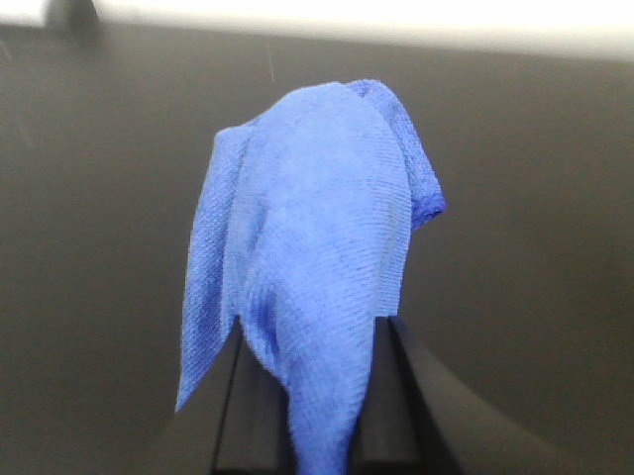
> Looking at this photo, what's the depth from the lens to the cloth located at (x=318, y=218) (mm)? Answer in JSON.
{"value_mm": 109}
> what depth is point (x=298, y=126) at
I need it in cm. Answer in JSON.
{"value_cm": 12.4}
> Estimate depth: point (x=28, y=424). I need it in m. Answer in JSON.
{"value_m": 0.297}
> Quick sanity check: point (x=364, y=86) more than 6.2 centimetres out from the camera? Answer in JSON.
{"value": true}
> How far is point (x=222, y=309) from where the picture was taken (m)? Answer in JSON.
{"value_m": 0.132}
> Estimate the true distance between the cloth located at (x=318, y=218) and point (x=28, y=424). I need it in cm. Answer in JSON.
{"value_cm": 28.4}
